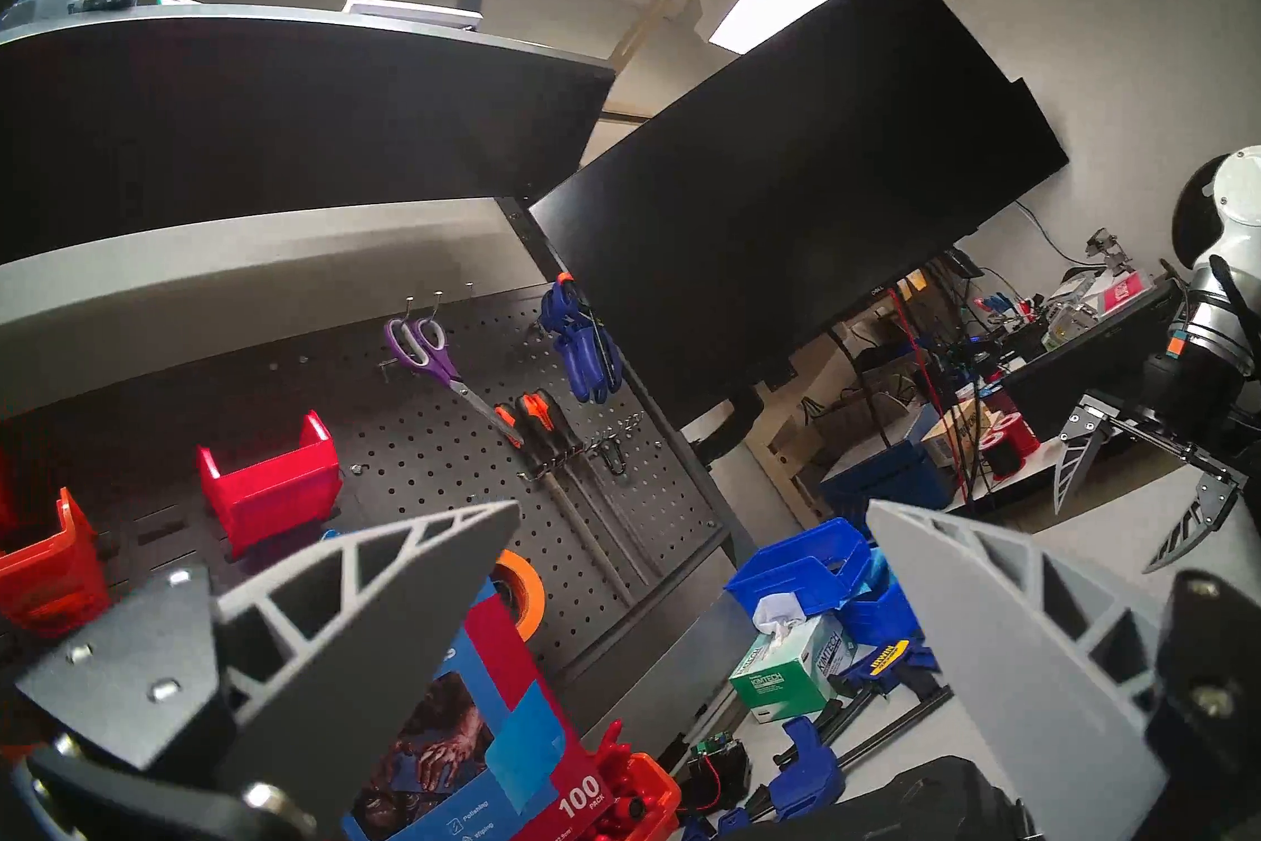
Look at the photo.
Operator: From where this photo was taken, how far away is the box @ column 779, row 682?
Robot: 25.4in
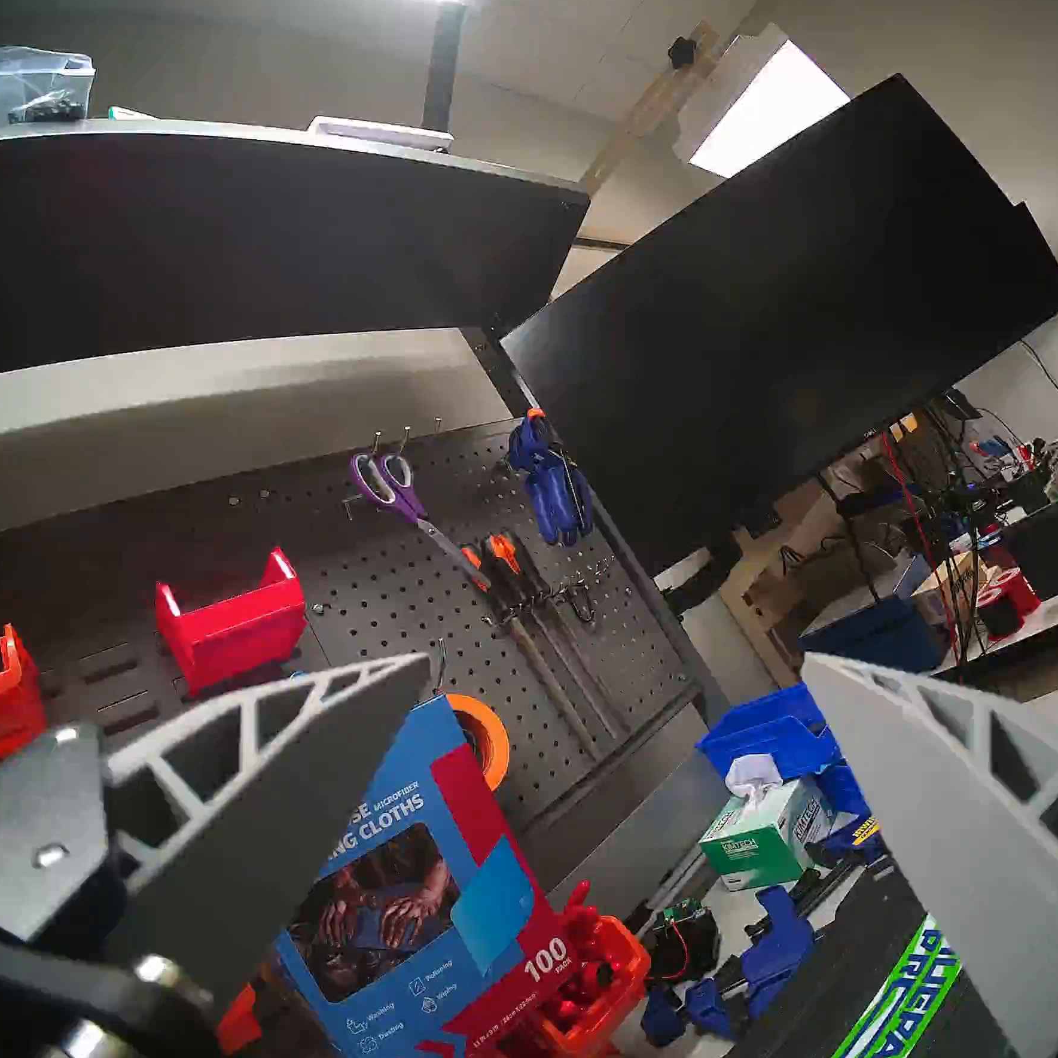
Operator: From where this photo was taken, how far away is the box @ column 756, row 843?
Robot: 25.2in
